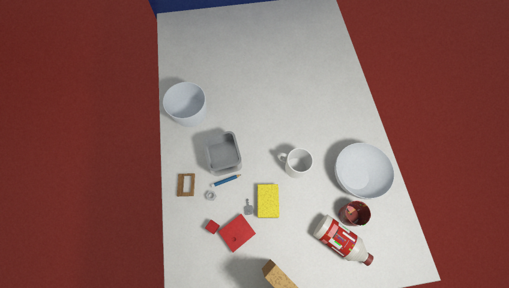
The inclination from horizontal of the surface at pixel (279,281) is 0 degrees.
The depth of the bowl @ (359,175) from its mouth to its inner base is 72 mm.
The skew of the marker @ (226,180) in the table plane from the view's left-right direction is 22 degrees.
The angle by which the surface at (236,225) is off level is 0 degrees.
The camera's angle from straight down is 21 degrees.
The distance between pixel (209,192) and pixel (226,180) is 59 mm.
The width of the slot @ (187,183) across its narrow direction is 24 mm.
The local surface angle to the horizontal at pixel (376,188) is 53 degrees.
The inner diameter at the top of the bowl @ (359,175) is 156 mm.
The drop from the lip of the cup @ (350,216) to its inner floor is 71 mm.
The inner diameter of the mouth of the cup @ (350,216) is 62 mm.
